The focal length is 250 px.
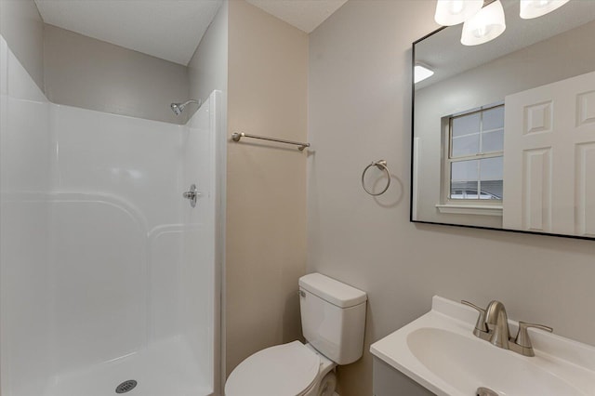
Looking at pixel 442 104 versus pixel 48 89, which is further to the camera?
pixel 48 89

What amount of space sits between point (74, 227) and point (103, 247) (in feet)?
0.74

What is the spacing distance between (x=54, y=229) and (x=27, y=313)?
0.57 m

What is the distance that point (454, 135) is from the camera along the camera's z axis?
3.30 feet

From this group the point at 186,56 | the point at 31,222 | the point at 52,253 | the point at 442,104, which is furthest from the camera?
the point at 186,56

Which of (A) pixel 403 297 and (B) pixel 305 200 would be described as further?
(B) pixel 305 200

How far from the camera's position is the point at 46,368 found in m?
1.54

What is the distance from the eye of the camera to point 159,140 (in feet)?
6.68

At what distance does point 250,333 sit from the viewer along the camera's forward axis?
1477 millimetres

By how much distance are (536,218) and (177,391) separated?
2015 millimetres

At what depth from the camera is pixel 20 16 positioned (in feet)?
4.13

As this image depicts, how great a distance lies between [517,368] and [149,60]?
2.88 meters

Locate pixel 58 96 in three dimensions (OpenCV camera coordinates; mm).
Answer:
(-1699, -722, 1763)

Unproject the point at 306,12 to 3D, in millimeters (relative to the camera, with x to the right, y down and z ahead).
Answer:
(54, -1138, 1524)

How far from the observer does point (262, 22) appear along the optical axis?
59.4 inches

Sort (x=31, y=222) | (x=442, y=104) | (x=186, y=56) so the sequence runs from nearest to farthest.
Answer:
(x=442, y=104), (x=31, y=222), (x=186, y=56)

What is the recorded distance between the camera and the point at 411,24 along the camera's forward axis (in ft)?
3.72

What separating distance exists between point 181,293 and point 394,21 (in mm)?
2303

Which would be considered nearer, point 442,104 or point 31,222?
point 442,104

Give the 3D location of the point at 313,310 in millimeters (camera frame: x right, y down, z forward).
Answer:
(92, 632, 1401)

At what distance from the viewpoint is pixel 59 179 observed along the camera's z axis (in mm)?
1693

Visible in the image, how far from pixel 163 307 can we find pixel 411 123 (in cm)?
223

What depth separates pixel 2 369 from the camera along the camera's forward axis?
3.33ft
